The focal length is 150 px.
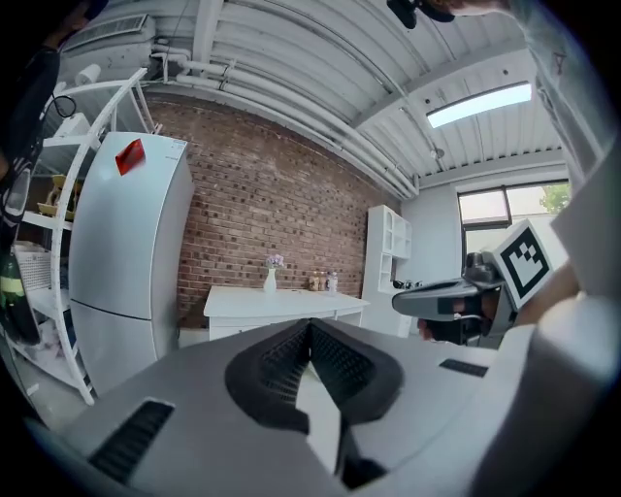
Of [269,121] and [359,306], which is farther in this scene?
[269,121]

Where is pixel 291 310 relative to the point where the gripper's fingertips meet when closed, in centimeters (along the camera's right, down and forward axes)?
(-13.3, 30.9, 71.7)

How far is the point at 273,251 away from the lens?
4.443ft

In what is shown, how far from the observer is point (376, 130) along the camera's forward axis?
5.486ft

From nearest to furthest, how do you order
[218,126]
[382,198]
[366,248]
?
1. [218,126]
2. [366,248]
3. [382,198]

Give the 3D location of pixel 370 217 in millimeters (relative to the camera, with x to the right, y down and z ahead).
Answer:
(840, -457, 2045)

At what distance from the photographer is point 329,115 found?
122.1cm

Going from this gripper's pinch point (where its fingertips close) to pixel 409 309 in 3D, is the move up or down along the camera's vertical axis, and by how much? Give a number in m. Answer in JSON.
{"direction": "down", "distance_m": 0.020}

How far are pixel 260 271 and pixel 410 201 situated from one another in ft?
10.414

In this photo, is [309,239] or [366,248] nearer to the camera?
[309,239]

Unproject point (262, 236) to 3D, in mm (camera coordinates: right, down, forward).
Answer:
(-460, -116, 1299)

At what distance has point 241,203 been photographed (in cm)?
119.5

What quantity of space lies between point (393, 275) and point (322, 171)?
2.210 metres

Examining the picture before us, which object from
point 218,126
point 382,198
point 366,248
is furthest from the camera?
point 382,198

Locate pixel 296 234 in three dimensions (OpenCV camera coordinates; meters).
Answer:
(-0.168, -0.150, 1.491)

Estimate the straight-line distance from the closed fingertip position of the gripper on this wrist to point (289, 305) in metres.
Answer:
0.886

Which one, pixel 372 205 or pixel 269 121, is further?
pixel 372 205

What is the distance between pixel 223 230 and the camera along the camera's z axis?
3.652ft

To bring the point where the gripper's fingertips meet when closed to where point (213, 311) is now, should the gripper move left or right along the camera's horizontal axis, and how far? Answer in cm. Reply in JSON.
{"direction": "left", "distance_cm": 48.6}

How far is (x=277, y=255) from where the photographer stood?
115.7 cm

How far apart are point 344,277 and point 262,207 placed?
1.295 metres

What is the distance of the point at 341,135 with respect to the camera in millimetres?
1515

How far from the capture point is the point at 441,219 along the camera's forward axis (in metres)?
2.181

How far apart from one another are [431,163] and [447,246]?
1.551 meters

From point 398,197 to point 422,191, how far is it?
532 millimetres

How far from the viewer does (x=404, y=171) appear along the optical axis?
96.72 inches

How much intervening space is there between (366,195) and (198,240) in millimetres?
2256
